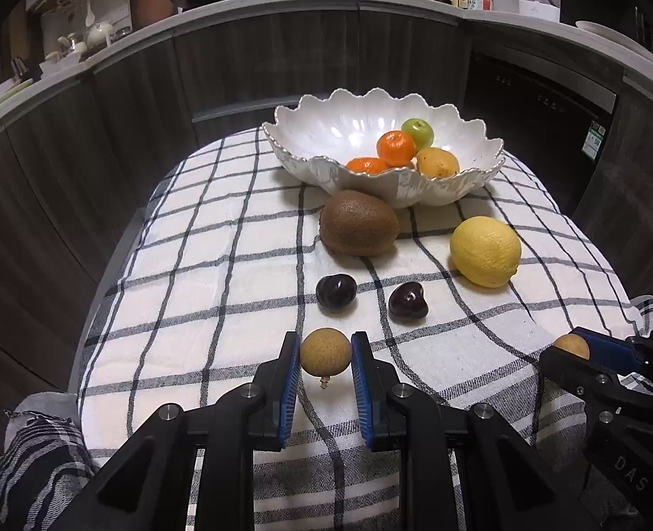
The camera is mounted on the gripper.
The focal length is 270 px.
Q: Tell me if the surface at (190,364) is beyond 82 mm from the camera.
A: Yes
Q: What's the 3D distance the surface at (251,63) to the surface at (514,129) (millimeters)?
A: 827 mm
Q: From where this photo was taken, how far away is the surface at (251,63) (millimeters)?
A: 667 mm
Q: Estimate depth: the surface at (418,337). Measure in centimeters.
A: 17.4 cm
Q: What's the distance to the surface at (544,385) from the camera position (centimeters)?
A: 13.5 cm
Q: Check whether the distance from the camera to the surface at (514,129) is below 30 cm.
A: No
